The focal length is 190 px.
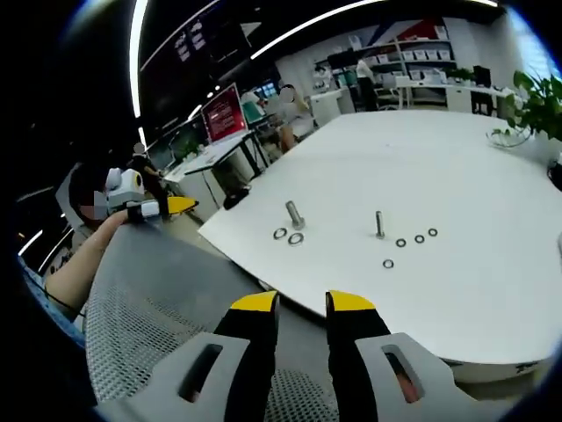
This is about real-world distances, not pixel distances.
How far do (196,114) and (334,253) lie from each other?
548.7 cm

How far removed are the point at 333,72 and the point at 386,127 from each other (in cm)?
433.3

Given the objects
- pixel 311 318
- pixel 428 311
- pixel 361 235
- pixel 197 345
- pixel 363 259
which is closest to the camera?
pixel 197 345

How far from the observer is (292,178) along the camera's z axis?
64.9cm

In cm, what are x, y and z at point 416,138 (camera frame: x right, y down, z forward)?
(48.4, -27.9, 56.9)

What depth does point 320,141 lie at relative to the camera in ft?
2.834

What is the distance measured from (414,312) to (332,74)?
17.275 ft

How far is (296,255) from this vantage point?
1.212 ft

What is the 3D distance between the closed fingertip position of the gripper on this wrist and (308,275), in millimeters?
202

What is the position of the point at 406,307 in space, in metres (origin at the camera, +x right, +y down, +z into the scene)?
(0.163, 0.140, 0.203)

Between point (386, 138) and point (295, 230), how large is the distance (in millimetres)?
554

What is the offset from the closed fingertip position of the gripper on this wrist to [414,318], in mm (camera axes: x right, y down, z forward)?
(158, 96, 55)

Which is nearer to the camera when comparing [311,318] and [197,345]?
[197,345]

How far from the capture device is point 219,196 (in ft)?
7.895

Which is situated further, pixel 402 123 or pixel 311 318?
pixel 402 123

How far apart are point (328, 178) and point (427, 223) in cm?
33.3

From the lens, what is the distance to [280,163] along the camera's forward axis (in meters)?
0.819

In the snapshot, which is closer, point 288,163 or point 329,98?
point 288,163

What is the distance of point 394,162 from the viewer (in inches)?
19.61

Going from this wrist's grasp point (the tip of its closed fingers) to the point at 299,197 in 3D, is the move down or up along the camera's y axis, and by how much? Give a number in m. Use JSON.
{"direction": "up", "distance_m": 0.091}

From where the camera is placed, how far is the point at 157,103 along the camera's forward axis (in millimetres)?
3098

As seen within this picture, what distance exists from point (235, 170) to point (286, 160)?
1.707 metres

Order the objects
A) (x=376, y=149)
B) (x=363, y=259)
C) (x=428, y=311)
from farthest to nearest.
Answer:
(x=376, y=149), (x=363, y=259), (x=428, y=311)

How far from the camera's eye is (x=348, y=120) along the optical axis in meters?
1.063

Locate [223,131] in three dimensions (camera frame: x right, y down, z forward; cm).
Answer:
(-36.9, -41.6, 87.3)

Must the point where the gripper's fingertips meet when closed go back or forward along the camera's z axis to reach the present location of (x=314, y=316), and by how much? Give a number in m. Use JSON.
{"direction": "forward", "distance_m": 0.132}

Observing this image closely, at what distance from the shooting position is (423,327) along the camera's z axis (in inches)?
6.52
